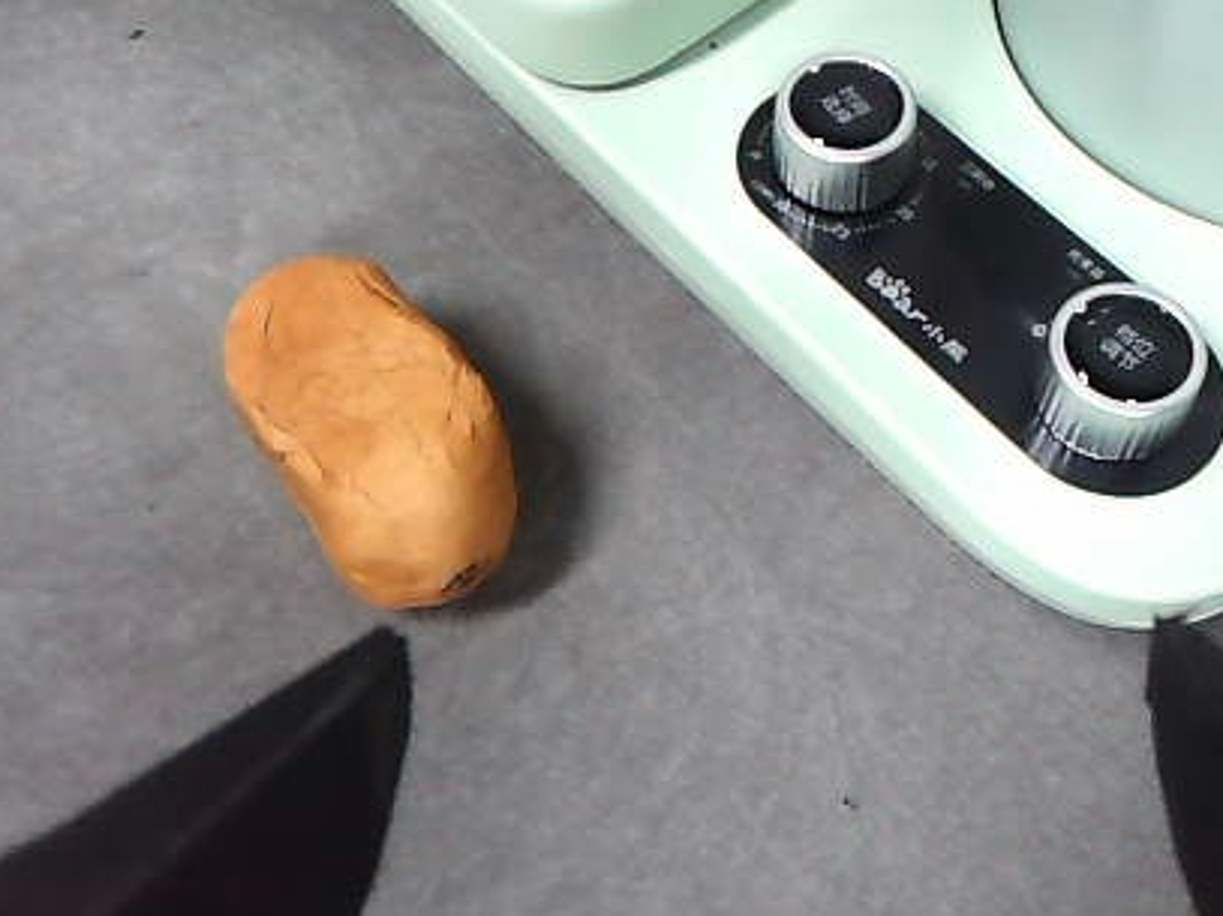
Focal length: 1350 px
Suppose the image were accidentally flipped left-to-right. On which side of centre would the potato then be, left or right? Right
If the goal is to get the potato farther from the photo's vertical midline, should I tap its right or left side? Right
